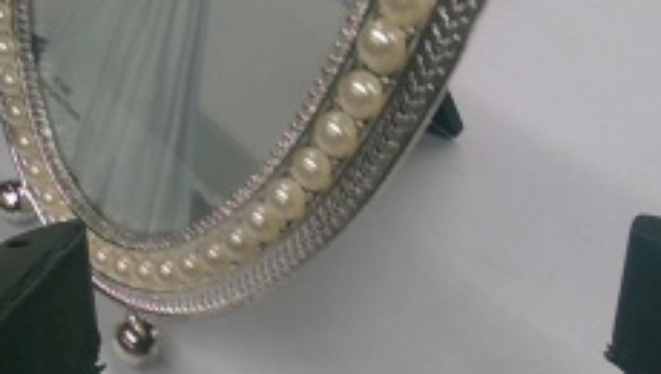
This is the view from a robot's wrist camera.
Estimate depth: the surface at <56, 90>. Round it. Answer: Around 6in.
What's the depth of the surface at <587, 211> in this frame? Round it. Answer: Around 8in.
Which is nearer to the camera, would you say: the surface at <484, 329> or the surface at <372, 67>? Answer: The surface at <372, 67>.
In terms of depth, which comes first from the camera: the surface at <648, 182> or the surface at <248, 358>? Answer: The surface at <248, 358>.
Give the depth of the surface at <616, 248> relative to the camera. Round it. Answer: Around 8in.
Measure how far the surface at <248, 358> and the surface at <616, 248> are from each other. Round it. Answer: Around 5in.
